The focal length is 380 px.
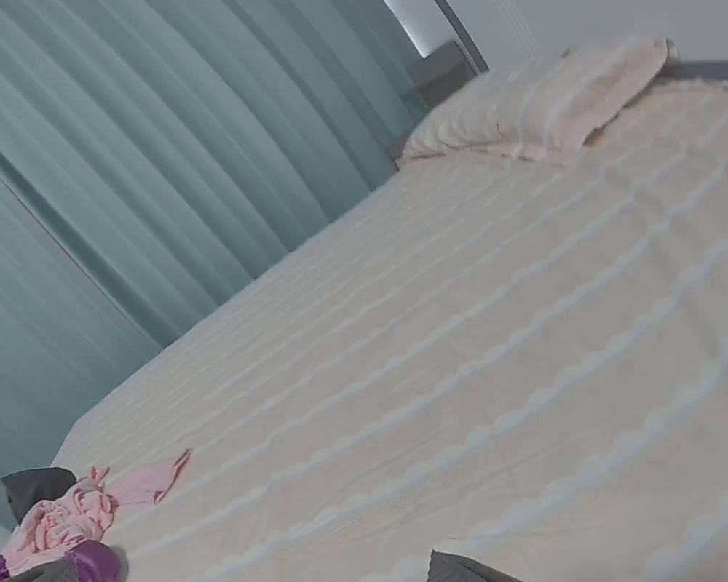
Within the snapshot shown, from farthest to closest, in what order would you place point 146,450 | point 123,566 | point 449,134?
1. point 449,134
2. point 146,450
3. point 123,566

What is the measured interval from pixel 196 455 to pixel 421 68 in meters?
1.548

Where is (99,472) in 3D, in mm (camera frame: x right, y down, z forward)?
(-528, 360, 577)

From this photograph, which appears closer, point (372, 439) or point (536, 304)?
point (372, 439)

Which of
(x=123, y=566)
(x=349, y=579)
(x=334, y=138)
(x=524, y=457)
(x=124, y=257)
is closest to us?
(x=349, y=579)

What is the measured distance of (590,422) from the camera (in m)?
0.258

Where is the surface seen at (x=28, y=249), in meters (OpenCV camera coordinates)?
(-1.296, -0.244, 1.137)

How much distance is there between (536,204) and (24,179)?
5.339ft

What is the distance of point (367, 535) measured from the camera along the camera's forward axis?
26.0cm

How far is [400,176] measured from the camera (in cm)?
119.0

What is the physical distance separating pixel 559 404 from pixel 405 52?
5.331ft

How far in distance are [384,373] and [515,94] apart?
0.684 metres

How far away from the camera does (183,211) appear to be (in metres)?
1.334

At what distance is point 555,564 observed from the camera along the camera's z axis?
0.608 feet

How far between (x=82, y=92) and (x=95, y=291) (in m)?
0.787

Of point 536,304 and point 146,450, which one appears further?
point 146,450

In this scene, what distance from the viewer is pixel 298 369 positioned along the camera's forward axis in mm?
539

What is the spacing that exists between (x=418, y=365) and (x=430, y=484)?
0.150 meters

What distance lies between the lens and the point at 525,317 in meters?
0.389

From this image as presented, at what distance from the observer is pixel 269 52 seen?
4.350ft

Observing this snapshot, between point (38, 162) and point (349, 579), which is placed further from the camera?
point (38, 162)

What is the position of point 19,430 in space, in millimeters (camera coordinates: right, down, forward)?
(-1675, 629, 1252)

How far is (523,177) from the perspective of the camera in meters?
0.664
